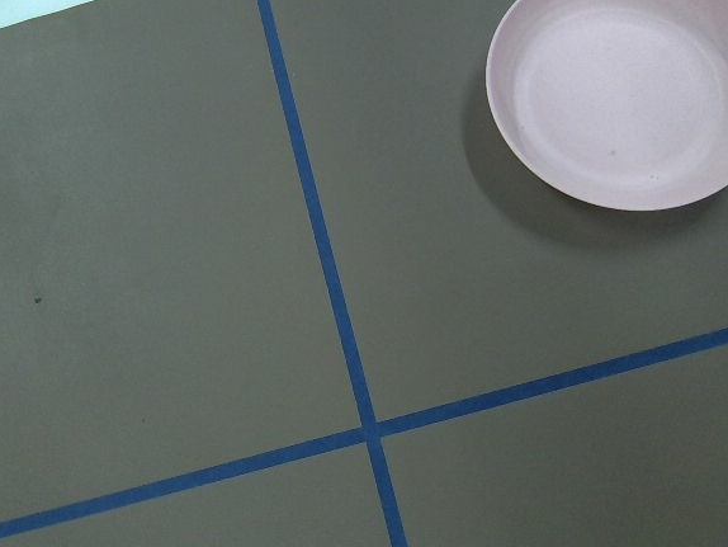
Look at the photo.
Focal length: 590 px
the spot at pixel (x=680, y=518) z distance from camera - 37.1 centimetres
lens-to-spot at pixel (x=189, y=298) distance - 42.4 centimetres
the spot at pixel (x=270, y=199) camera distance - 43.6 centimetres
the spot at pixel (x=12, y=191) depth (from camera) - 45.3 centimetres
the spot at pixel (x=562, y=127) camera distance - 42.9 centimetres
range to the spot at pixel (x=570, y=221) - 41.7 centimetres
